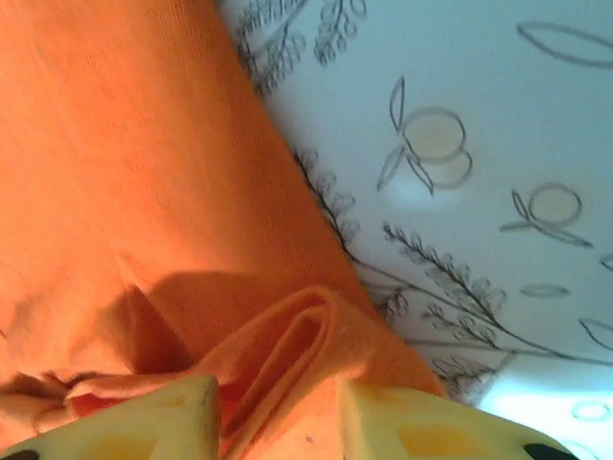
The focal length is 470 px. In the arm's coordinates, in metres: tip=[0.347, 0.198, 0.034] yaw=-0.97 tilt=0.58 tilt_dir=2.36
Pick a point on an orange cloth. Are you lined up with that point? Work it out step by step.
Orange cloth: pixel (104, 216)
Where the gripper would land: (278, 394)
Error right in the picture ≈ -0.055 m
Error up in the picture ≈ 0.019 m
Picture right, in the arm's axes = (cos(yaw), sin(yaw)) = (cos(-0.97), sin(-0.97)) = (0.565, -0.825)
Picture up, in the arm's axes = (-sin(yaw), cos(yaw)) = (0.825, 0.565)
Move = error right × picture right + error up × picture up = -0.055 × (0.565, -0.825) + 0.019 × (0.825, 0.565) = (-0.015, 0.056) m
New position = tip + move = (0.347, 0.198) + (-0.015, 0.056) = (0.332, 0.254) m
Distance to move = √((-0.015)² + 0.056²) = 0.058 m
Lined up (within 0.02 m)? 0.058 ≥ 0.02, so no
